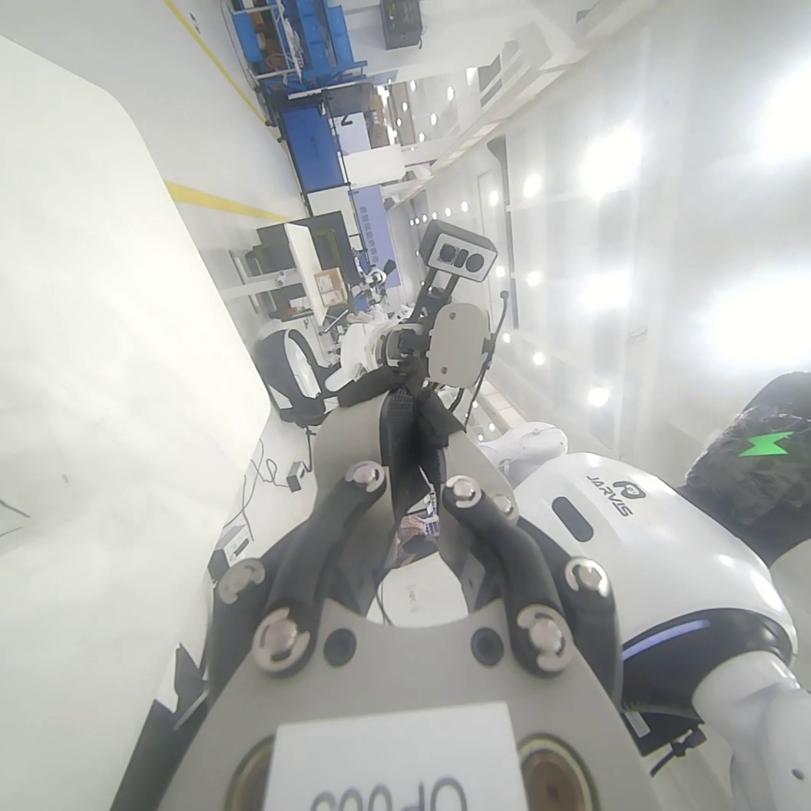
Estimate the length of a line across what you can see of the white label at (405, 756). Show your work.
True size ≈ 3.4 cm
Edges: (270, 756), (518, 756)
Apparent size = 518 - 270 = 248 px
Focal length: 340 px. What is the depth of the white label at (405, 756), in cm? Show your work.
Distance = focal length · true size / apparent size = 340 · 3.4 / 248 = 4.7 cm
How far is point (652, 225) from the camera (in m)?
4.079
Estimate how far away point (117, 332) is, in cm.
42.2
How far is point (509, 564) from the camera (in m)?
0.069
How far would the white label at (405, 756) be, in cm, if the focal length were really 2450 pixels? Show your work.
Distance = focal length · true size / apparent size = 2450 · 3.4 / 248 = 33.6 cm
